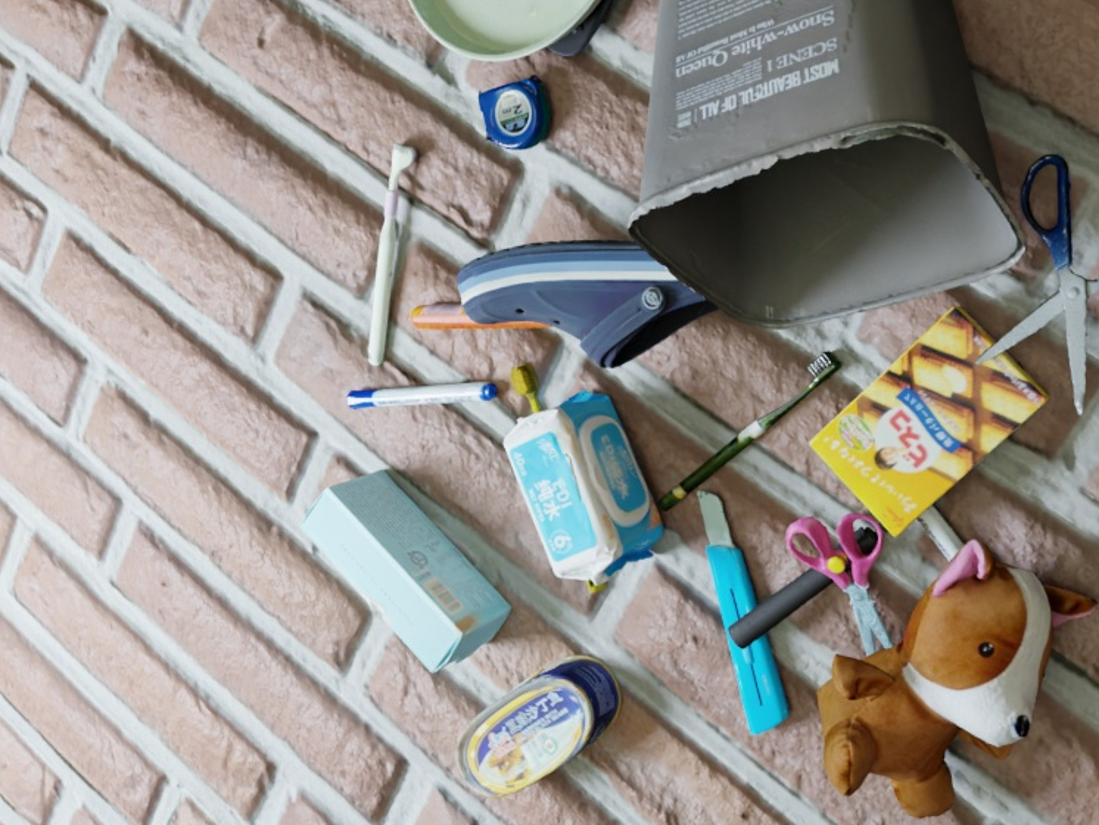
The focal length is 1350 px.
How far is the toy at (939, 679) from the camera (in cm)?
89.2
